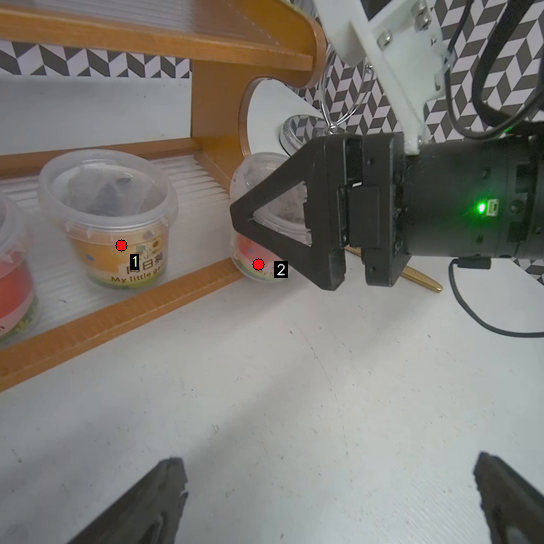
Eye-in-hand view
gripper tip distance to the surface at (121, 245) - 16.7 centimetres.
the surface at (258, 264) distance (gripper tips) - 17.9 centimetres.
